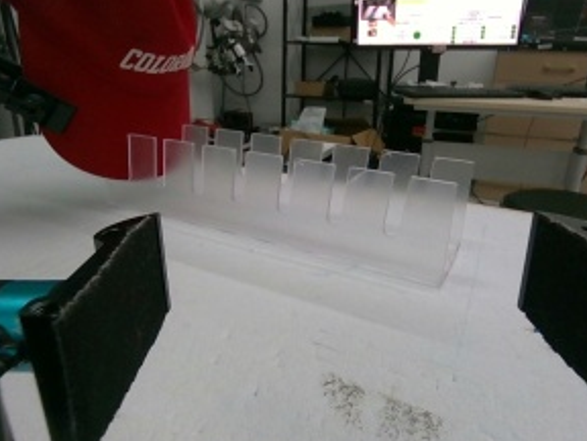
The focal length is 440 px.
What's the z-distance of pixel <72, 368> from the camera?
Maybe 0.07 m.
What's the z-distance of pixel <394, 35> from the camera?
Maybe 1.68 m.
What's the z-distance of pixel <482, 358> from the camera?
Maybe 0.21 m.
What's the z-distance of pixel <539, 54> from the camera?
Maybe 2.16 m.
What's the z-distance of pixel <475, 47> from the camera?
Maybe 1.59 m.
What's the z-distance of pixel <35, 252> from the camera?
Maybe 0.30 m.
